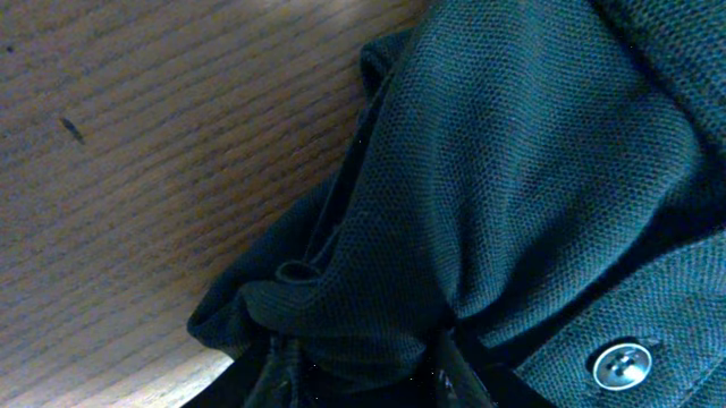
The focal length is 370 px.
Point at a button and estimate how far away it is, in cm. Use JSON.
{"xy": [621, 365], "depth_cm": 9.3}
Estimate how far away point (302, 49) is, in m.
0.089
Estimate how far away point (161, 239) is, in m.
0.089
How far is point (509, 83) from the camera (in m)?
0.079
